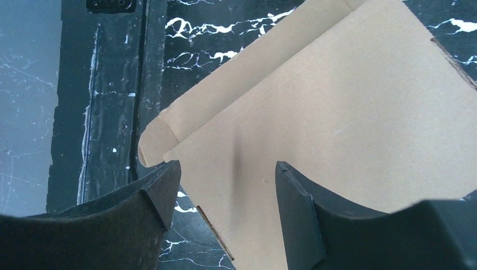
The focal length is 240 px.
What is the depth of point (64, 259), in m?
0.05
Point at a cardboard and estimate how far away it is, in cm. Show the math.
Position in the image: (360, 112)
Edge pixels: (223, 242), (457, 68)
Size in pixels = sqrt((457 - 223)^2 + (242 - 68)^2) = 292 px
True size: about 25.4 cm
Depth = focal length * true size / size in pixels = 240 * 25.4 / 292 = 20.9 cm
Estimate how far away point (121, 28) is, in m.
0.33
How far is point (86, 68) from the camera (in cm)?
33.3
